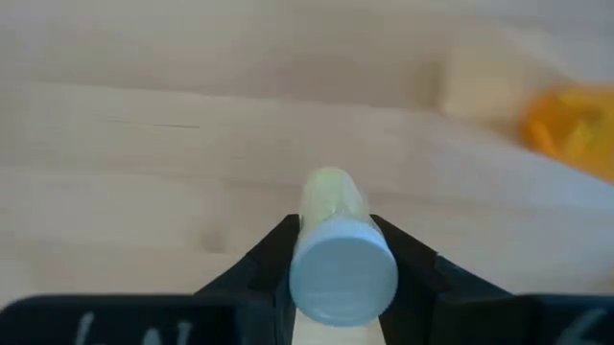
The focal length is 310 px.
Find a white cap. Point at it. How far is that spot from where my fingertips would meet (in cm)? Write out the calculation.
Where the fingertips would meet: pixel (337, 223), depth ~ 10.9 cm
White cap: pixel (343, 273), depth ~ 7.2 cm
Forward = object depth - fingertip depth = 7.2 - 10.9 = -3.7 cm
Right of the fingertips ~ -0.2 cm
Down from the fingertips ~ 0.5 cm
Straight-line distance = sqrt(forward**2 + right**2 + down**2) = sqrt((-3.7)**2 + (-0.2)**2 + 0.5**2) = 3.7 cm
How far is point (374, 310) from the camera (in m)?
0.074
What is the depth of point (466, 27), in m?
0.153
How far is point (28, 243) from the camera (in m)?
0.203
